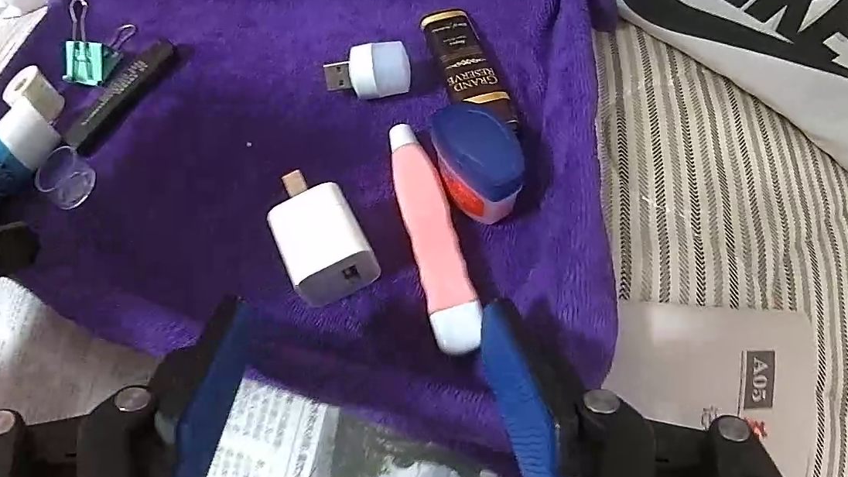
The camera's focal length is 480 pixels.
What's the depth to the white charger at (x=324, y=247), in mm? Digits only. 142
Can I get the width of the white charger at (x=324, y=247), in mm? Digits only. 26
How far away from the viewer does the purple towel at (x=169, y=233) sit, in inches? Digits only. 7.3
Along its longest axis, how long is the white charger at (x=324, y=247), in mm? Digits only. 47
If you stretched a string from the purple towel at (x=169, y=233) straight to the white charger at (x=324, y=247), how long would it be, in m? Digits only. 0.082
